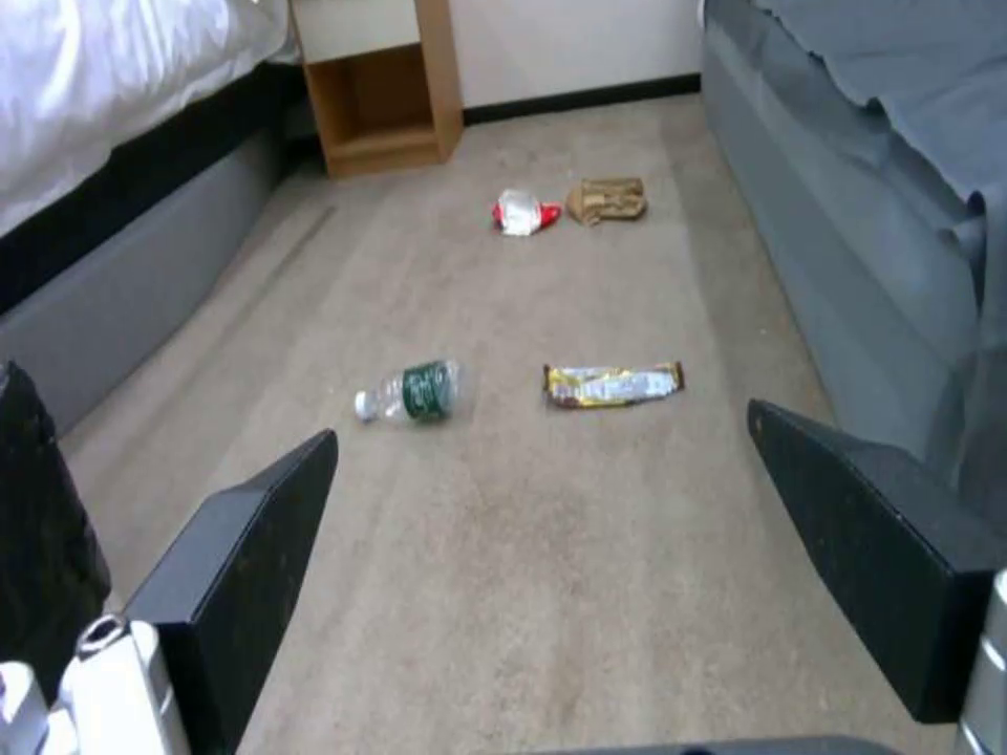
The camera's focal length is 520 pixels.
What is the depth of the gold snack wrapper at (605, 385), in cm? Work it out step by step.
Real size ≈ 20.3 cm
Edges: (543, 387), (684, 383)
Apparent size = sqrt((684 - 543)^2 + (387 - 383)^2) = 141 px
Depth = focal length * real size / apparent size = 520 * 20.3 / 141 = 74.9 cm
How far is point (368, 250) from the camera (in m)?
1.267
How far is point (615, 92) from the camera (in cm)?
176.7
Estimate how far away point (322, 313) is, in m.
1.082
